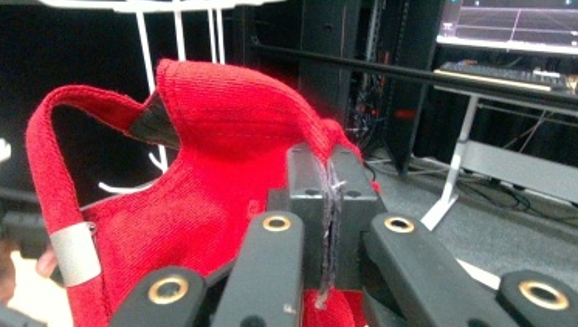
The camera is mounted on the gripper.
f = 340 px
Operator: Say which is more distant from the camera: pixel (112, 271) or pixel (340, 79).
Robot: pixel (340, 79)
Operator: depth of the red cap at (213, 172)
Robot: 0.5 ft
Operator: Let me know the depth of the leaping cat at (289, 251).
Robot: leaping cat not visible
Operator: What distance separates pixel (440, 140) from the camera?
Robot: 7.1 ft
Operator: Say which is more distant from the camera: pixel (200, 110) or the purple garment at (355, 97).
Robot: not in view
